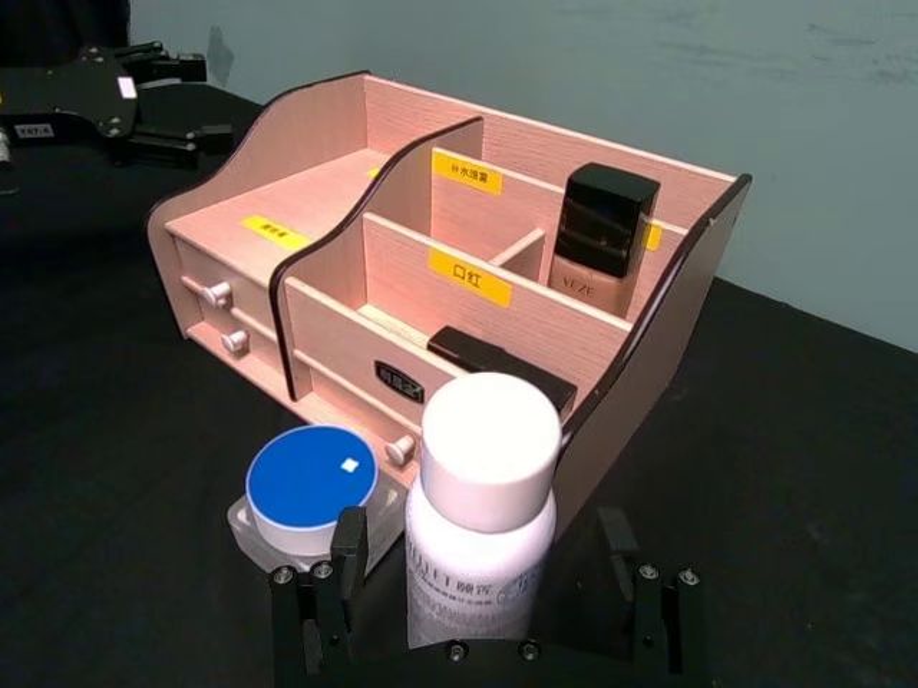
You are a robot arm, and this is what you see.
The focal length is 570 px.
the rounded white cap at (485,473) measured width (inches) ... 1.3
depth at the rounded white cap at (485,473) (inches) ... 5.2
